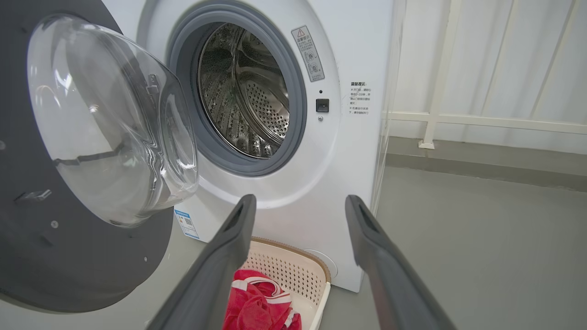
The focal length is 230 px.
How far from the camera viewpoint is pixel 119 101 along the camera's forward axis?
29.0cm

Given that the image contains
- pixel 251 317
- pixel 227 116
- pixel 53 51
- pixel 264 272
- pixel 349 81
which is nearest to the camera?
pixel 53 51

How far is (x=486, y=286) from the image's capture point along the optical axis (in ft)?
1.910

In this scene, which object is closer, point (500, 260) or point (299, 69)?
point (299, 69)

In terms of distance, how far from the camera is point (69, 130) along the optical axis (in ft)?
0.745

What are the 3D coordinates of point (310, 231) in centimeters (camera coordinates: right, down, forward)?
(4.5, 11.2, 52.8)

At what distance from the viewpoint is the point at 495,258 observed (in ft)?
2.147

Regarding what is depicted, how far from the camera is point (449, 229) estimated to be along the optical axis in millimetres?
777

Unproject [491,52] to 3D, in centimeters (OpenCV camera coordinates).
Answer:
(95.2, -62.5, 101.3)

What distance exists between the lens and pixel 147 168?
322 mm

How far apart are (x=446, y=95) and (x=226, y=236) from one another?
1462 millimetres

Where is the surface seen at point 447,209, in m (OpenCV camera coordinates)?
(0.620, 0.102, 0.875)

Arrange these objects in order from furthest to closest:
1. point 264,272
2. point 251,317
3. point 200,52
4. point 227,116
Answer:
point 227,116 → point 264,272 → point 200,52 → point 251,317

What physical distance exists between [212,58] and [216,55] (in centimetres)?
2.4

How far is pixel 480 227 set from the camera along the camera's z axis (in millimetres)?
774

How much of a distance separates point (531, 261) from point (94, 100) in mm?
1076

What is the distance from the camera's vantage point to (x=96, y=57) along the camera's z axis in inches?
10.43

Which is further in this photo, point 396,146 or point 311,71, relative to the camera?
point 396,146

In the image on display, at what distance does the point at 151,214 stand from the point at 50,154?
15.5 cm

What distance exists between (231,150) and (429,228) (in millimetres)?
727

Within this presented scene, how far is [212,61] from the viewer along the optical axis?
2.327 ft

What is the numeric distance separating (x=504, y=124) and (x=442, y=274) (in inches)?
35.27

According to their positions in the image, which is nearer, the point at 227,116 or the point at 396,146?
the point at 227,116
